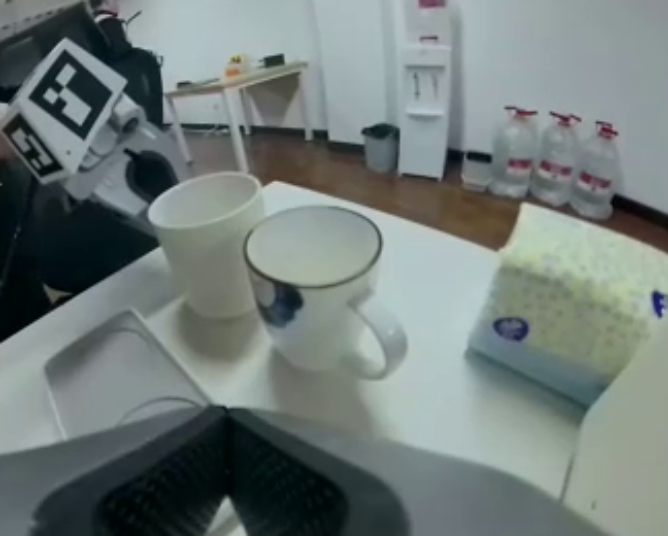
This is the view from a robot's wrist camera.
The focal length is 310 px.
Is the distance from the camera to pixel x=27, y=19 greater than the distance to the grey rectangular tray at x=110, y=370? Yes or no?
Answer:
yes
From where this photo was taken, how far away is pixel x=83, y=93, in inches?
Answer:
roughly 6.1 inches
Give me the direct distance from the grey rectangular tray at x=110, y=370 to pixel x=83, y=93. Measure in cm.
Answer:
roughly 21.1 centimeters
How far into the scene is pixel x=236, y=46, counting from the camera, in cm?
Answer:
roughly 257.9 centimeters
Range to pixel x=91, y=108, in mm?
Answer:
roughly 162 millimeters
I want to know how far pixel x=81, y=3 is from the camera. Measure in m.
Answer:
roughly 0.387 meters
